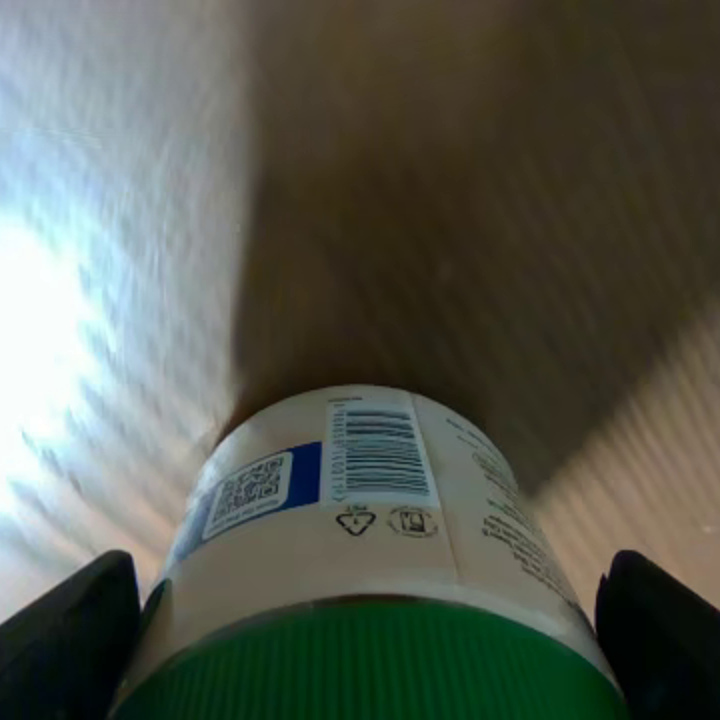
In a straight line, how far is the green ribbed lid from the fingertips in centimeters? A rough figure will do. 4 cm
